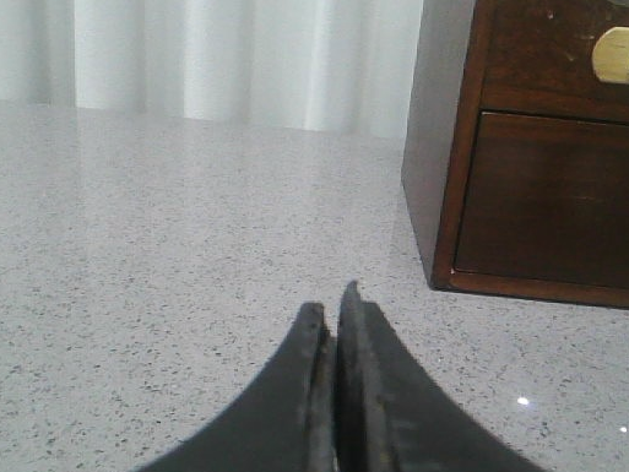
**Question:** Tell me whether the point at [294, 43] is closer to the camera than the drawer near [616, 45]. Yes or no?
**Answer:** no

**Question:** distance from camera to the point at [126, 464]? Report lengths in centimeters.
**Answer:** 22.9 cm

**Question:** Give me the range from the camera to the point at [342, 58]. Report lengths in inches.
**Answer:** 28.5 in

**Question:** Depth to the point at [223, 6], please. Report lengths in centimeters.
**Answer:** 70.5 cm

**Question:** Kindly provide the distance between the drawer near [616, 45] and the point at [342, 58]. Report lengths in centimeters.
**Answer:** 44.6 cm

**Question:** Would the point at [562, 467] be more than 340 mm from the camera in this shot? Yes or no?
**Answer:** no

